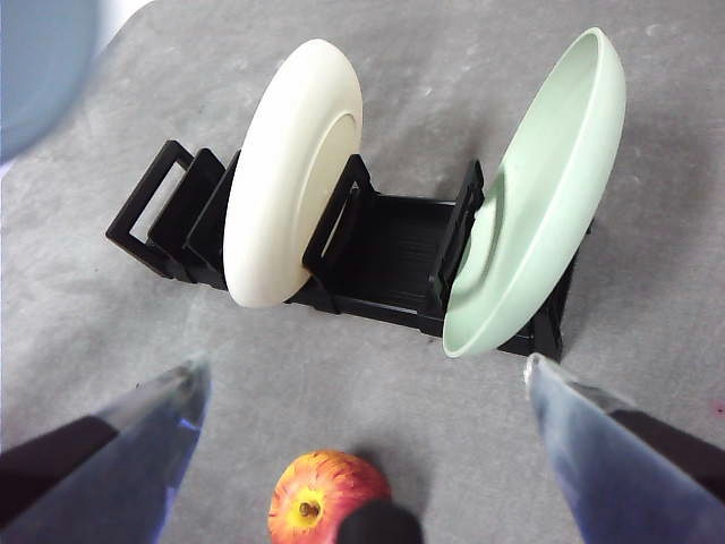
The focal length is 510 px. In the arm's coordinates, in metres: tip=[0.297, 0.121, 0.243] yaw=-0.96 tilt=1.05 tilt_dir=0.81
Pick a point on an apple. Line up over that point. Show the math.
Apple: at (326, 498)
Going straight down, the gripper lands at: (492, 531)
Gap right in the image ≈ -0.085 m
Gap up in the image ≈ 0.012 m
Image right, in the arm's axes = (cos(yaw), sin(yaw)) = (cos(-0.96), sin(-0.96)) = (0.574, -0.819)
Image up, in the arm's axes = (-sin(yaw), cos(yaw)) = (0.819, 0.574)
Move = gap right * image right + gap up * image up = -0.085 * (0.574, -0.819) + 0.012 * (0.819, 0.574) = (-0.039, 0.077) m
New position = tip + move = (0.297, 0.121) + (-0.039, 0.077) = (0.258, 0.198) m
Distance to move = sqrt((-0.039)^2 + 0.077^2) = 0.086 m
Lined up to begin with (within 0.02 m)? 0.086 >= 0.02, so no
